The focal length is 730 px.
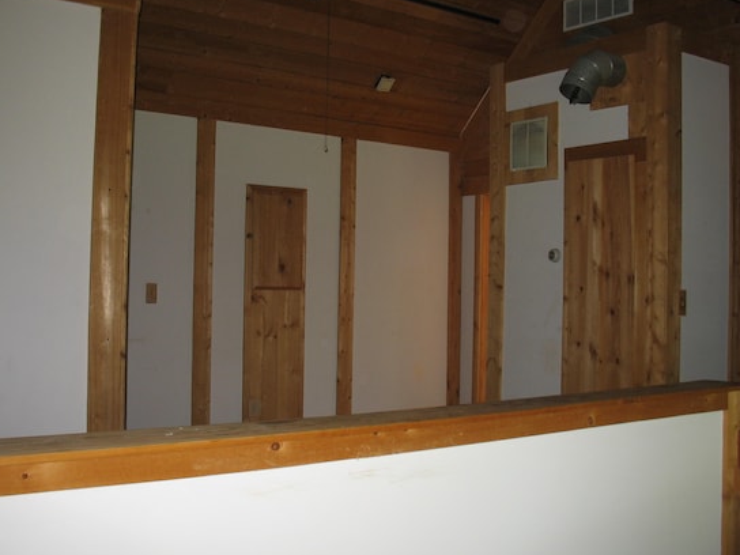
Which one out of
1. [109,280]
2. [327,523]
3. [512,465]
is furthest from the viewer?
[109,280]

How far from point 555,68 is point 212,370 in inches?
119

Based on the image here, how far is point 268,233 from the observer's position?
213 inches

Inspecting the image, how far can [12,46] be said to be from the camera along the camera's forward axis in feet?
9.55

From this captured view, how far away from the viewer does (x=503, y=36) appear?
5.66m

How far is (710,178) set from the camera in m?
4.39

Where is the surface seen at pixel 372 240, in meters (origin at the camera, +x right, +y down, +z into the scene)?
(0.02, -0.31, 6.01)

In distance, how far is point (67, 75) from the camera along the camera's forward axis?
118 inches

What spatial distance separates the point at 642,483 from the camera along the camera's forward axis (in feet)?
7.88

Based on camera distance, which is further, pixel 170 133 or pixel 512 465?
pixel 170 133

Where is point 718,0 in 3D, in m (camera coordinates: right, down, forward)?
(2.22, -1.77, 4.74)

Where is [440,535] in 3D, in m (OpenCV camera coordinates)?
(0.18, 0.67, 1.92)

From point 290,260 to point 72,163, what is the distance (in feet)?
8.63

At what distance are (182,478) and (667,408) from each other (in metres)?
1.63

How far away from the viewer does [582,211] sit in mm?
4310

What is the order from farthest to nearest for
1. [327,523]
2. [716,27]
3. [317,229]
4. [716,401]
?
[317,229] > [716,27] > [716,401] > [327,523]

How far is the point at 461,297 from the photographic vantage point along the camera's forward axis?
6501 mm

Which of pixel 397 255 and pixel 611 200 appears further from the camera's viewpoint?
pixel 397 255

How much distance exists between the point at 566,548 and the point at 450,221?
4.47m

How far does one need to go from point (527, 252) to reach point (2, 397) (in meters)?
3.08

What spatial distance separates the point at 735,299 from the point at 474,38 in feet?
8.60

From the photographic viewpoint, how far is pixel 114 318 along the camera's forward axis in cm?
307

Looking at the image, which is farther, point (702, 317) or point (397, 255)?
point (397, 255)
